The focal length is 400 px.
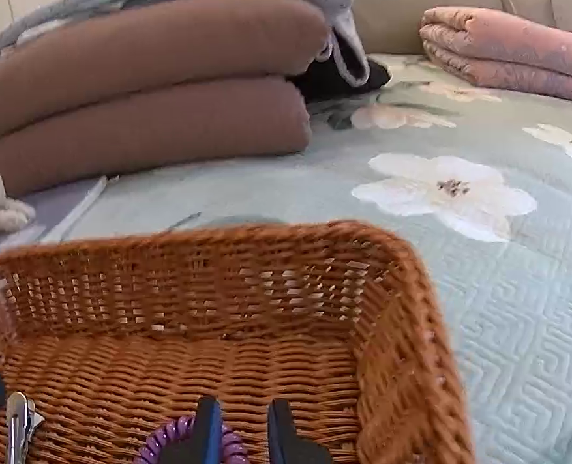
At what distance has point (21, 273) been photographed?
0.768ft

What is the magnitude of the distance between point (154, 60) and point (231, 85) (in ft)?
0.338

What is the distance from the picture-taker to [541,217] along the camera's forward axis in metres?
0.340

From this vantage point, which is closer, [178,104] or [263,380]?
[263,380]

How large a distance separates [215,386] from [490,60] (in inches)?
43.24

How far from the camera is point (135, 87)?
0.475 m

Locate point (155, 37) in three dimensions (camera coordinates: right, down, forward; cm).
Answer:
(-15.5, -25.5, 44.9)

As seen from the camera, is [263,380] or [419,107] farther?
[419,107]

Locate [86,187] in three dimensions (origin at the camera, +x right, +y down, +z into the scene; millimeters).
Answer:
(-254, -66, 472)

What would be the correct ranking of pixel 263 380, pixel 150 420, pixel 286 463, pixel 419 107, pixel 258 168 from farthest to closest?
pixel 419 107 > pixel 258 168 > pixel 263 380 > pixel 150 420 > pixel 286 463

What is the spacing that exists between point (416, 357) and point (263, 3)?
0.478 metres

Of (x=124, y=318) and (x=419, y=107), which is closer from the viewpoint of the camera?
(x=124, y=318)

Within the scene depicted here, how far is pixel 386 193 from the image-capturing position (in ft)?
1.287

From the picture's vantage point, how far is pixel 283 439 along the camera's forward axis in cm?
8.9

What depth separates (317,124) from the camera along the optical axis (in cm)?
62.9

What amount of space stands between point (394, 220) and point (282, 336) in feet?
0.575

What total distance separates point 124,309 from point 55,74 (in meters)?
0.397

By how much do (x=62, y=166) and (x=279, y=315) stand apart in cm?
42.4

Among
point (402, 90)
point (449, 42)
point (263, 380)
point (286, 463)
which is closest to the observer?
point (286, 463)

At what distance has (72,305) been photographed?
0.762 feet

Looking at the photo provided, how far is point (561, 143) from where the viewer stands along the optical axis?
55.2 centimetres

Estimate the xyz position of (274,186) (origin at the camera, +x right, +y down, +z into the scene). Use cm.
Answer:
(-1.1, -5.0, 42.9)

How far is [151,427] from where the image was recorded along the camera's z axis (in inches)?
6.45
